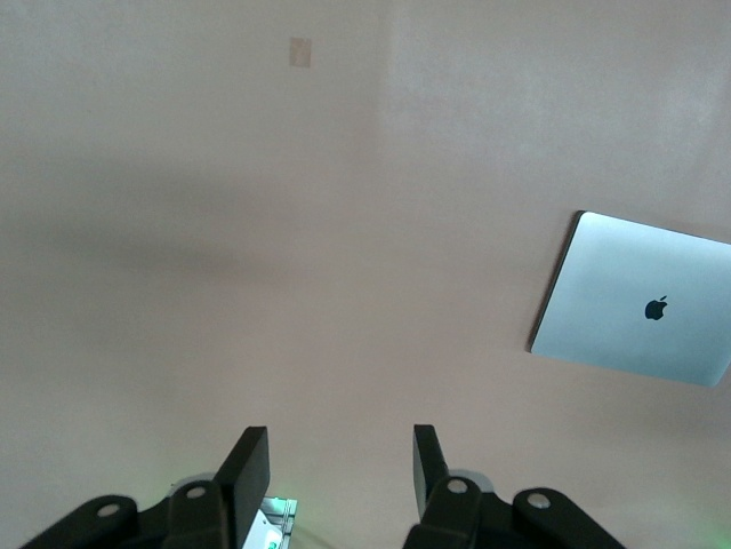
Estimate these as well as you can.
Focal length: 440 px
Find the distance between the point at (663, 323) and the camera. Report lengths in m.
About 0.625 m
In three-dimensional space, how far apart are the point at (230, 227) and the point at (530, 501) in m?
About 0.515 m
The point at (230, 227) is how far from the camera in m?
About 0.558 m
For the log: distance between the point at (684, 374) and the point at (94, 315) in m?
About 0.846 m
